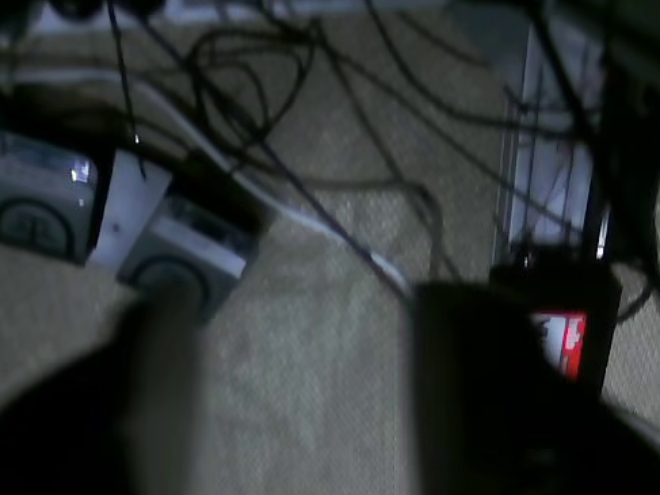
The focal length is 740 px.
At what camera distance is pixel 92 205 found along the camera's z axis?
2.046ft

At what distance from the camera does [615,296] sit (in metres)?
0.58

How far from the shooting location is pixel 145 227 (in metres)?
0.63

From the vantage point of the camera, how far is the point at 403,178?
25.33 inches

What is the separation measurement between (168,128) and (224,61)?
0.246 ft

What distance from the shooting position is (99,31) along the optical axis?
611mm

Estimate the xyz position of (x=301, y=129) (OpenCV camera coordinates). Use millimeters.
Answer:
(-24, -96, 631)

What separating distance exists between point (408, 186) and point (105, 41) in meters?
0.28

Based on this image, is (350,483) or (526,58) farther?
(350,483)

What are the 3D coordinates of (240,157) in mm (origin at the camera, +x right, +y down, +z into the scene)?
(-77, -75, 645)

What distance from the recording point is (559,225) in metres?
0.57

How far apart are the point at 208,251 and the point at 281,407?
0.661ft

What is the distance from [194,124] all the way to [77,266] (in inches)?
7.31

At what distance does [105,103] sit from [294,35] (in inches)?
6.76

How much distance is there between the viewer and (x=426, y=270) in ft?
2.21

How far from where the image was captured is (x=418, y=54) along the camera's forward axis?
1.982ft

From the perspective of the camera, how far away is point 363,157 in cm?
63.7

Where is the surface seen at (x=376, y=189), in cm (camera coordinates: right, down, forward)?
(3.9, -4.8, 64.7)

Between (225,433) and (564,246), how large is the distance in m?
0.40
